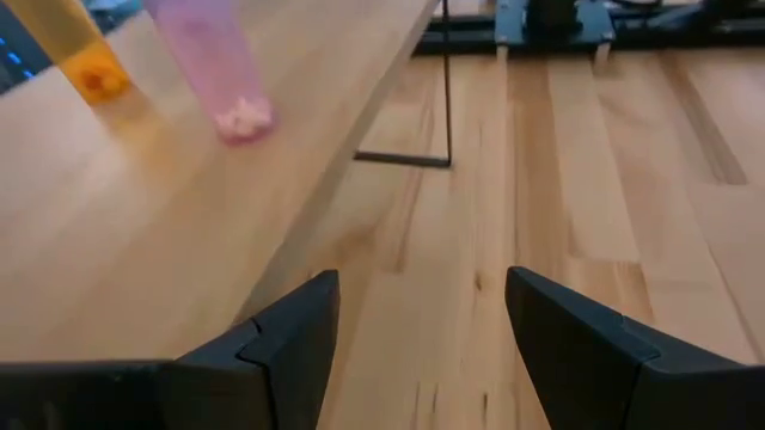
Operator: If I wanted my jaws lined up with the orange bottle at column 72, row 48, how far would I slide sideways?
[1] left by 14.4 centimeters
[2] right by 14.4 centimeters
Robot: [1]
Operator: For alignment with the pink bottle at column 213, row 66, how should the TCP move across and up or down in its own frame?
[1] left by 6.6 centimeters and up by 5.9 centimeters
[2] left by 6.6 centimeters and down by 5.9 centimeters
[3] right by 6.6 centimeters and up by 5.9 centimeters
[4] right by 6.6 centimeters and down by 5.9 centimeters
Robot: [1]
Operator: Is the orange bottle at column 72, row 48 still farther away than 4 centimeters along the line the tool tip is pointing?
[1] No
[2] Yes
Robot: [2]
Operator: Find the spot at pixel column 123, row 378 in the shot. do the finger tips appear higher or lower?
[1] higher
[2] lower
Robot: [1]
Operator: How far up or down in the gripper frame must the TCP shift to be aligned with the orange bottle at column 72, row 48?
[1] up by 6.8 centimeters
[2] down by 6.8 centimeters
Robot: [1]
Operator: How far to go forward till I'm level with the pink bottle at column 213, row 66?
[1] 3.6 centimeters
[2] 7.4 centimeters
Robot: [1]
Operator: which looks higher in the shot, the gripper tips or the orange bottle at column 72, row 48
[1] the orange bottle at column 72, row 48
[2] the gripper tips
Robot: [1]
